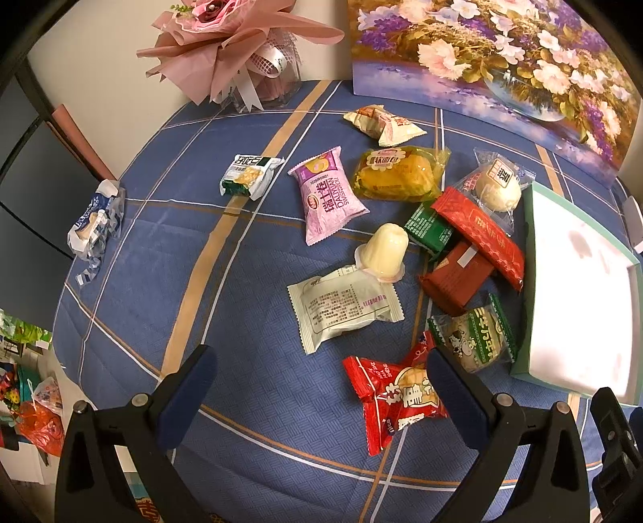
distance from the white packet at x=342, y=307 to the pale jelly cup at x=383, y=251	6.3 cm.
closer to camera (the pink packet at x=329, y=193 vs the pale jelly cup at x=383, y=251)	The pale jelly cup.
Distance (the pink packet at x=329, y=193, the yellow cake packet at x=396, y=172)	8.0 cm.
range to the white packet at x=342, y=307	22.1 cm.
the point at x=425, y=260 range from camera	23.8 cm.
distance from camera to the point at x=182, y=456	18.3 cm.
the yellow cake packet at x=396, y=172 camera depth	24.9 cm.
